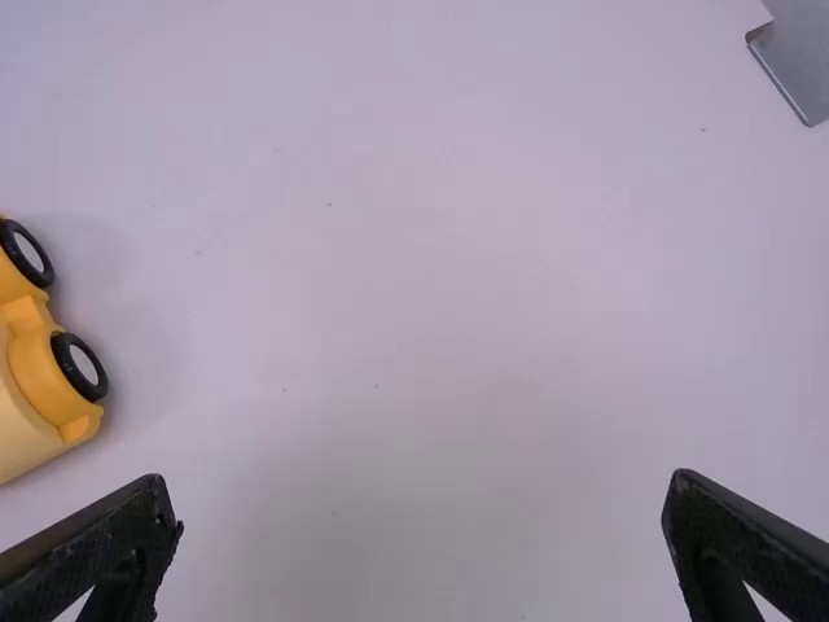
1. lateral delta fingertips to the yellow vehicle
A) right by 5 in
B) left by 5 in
B) left by 5 in
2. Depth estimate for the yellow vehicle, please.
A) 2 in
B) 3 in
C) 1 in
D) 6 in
D) 6 in
